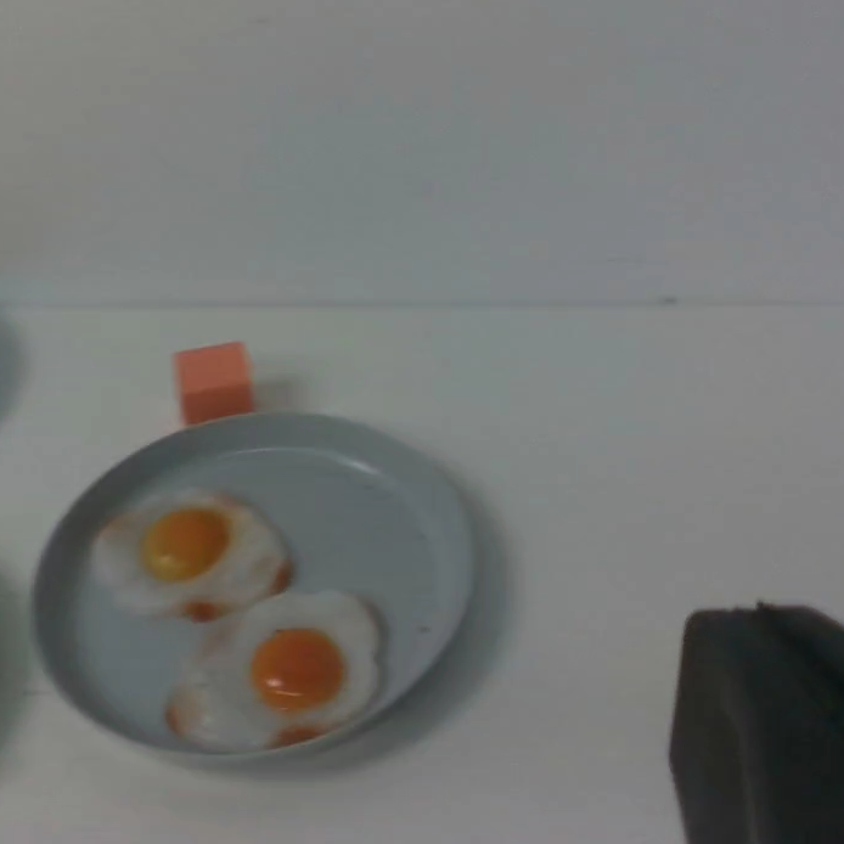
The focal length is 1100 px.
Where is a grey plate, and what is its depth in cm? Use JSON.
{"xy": [358, 501], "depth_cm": 51.6}
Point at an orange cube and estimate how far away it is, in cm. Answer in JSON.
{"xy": [212, 367], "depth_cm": 54.9}
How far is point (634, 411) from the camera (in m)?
0.555
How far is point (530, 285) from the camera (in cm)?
61.8
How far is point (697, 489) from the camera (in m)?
0.510
